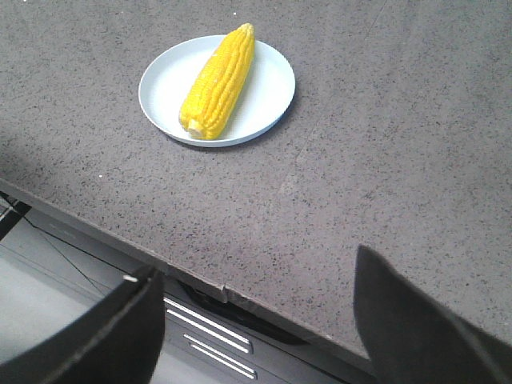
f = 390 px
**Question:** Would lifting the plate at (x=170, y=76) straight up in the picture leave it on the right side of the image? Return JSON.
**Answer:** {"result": "no"}

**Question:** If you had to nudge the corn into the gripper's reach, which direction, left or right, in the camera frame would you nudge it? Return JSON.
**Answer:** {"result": "right"}

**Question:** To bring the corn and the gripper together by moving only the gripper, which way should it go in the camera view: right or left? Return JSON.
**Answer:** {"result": "left"}

